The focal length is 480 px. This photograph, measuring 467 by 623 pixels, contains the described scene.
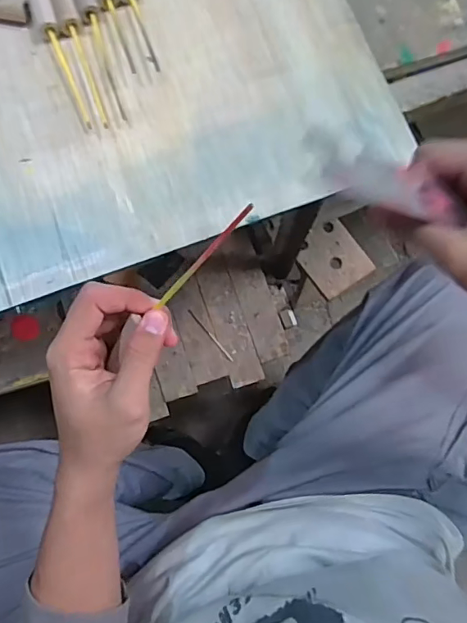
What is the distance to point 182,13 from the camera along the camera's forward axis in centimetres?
44.9

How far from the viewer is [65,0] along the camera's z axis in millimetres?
431

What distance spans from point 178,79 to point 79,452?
0.327 m

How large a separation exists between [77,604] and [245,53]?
454 millimetres

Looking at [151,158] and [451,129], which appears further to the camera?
[451,129]

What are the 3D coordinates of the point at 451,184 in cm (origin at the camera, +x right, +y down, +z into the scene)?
(12.2, -7.1, 28.1)

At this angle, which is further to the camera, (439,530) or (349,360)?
(349,360)

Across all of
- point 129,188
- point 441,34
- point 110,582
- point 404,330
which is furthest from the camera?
point 404,330

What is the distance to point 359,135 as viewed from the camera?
42.5cm

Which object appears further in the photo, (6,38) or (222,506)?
(222,506)

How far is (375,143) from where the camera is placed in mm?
425

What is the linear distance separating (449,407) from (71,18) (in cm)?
52.8

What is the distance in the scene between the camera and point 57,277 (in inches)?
15.34

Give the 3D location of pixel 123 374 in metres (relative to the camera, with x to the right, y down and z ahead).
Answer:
(-0.064, 0.037, 0.276)

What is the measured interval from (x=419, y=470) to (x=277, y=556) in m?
0.177

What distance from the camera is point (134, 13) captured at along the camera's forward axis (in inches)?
17.30

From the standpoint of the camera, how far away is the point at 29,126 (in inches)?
16.46

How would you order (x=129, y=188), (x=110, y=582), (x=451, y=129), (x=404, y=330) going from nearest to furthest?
(x=110, y=582) < (x=129, y=188) < (x=404, y=330) < (x=451, y=129)

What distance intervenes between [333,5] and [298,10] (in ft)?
0.103

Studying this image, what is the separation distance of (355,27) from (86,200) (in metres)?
0.282

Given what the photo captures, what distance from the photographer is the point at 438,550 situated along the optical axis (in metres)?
0.487

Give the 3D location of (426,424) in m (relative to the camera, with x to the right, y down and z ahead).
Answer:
(0.204, 0.120, 0.515)

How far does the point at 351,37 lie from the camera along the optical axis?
444 millimetres
